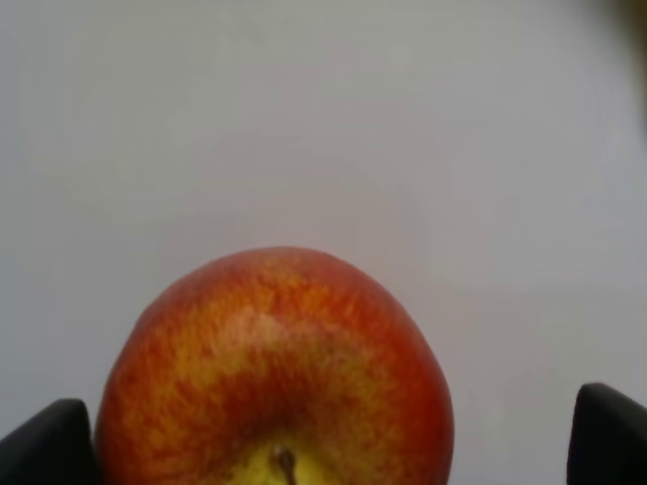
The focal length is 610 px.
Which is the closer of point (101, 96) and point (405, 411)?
point (405, 411)

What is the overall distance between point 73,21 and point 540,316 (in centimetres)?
15.9

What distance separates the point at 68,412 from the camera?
0.11 metres

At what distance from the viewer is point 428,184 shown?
0.586 ft

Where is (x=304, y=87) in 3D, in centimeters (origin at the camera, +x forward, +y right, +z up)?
(17.1, -0.6, 4.3)

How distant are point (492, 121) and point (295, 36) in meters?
0.06

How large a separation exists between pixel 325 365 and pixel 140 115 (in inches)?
3.89

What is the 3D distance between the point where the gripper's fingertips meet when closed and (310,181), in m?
0.07

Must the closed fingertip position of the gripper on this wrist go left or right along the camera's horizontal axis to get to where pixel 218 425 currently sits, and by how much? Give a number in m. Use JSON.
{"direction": "left", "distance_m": 0.021}

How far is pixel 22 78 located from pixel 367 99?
94mm

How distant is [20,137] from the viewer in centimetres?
17.4

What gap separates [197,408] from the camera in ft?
0.35

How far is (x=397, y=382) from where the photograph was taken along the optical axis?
11.5 cm

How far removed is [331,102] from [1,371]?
0.423 ft

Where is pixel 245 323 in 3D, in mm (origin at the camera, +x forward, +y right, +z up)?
(109, -14, -14)

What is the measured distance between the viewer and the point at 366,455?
0.11m

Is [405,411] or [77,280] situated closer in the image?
[405,411]

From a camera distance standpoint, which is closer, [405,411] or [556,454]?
[405,411]

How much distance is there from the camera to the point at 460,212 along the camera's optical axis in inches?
7.15

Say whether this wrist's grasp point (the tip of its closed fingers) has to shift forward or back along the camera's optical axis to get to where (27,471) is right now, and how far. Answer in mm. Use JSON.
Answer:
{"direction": "back", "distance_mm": 29}

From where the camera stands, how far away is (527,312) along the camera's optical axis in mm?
191

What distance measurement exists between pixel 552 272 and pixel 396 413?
95 mm

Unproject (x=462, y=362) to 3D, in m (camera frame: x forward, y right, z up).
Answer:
(0.194, 0.043, -0.037)

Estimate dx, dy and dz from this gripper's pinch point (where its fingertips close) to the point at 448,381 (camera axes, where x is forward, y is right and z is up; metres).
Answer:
(0.075, 0.036, -0.014)

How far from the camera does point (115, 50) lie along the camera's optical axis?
16.8 cm
